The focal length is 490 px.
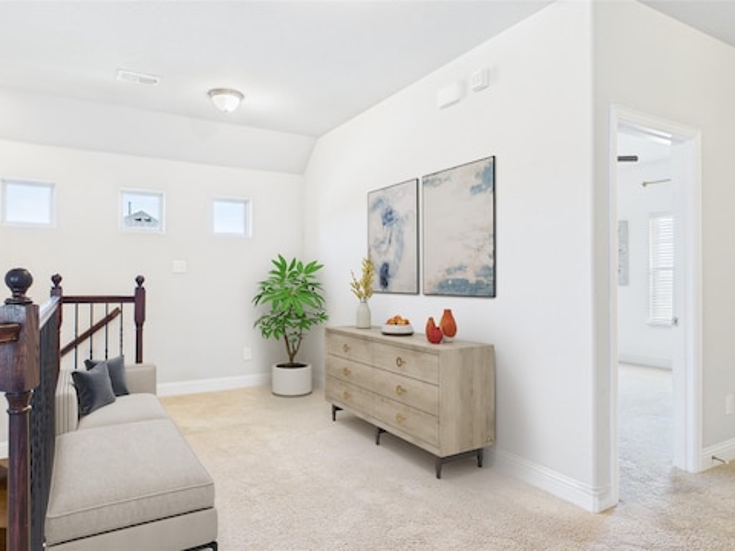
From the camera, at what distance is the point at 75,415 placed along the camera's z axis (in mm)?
2596

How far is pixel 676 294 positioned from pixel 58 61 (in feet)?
15.4

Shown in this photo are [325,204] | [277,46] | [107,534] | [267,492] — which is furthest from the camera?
[325,204]

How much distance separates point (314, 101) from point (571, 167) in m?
2.54

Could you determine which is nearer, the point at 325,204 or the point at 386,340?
the point at 386,340

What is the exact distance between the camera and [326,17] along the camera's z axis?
3.03 m

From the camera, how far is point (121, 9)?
286 centimetres

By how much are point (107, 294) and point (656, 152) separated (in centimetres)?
670

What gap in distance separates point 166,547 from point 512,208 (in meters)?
2.64

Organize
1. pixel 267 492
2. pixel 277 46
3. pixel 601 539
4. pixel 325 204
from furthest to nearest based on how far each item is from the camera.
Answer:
pixel 325 204, pixel 277 46, pixel 267 492, pixel 601 539

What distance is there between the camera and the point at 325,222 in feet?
18.1

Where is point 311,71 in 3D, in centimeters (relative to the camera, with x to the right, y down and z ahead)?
(-45, -161, 382)

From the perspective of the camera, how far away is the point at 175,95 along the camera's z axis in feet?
14.0

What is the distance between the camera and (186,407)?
465 centimetres

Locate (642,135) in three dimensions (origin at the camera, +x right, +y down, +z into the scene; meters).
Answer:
(1.72, -0.88, 3.19)

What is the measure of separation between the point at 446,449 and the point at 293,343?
2.83m

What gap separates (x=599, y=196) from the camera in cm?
276

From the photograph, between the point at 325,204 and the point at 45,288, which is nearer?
the point at 45,288

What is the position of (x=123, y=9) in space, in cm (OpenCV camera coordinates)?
(-148, -161, 286)

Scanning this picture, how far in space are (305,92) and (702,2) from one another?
2.81 metres

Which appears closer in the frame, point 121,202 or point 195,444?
point 195,444

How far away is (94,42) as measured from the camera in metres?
3.24

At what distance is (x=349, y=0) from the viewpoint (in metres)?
2.87
